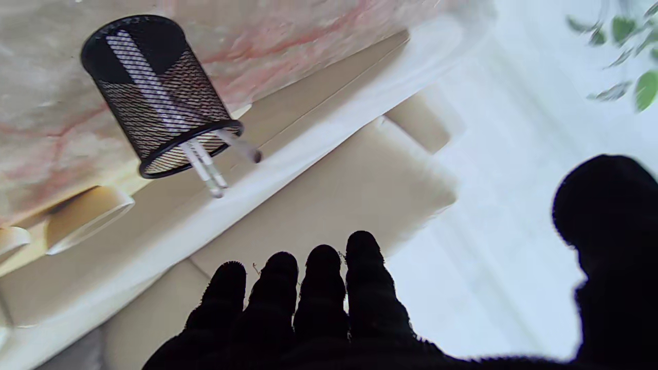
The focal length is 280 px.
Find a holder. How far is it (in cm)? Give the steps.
Location: (156, 97)
Endpoints: (125, 135), (209, 80)
Size in the image = sqrt((209 - 125)**2 + (135 - 80)**2) = 100 px
Physical size ~ 7.4 cm
Distance = focal length * physical size / size in the image = 280 * 7.4 / 100 = 20.7 cm
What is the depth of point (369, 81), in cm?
56.7
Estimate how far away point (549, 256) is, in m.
0.569
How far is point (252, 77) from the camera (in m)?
0.410
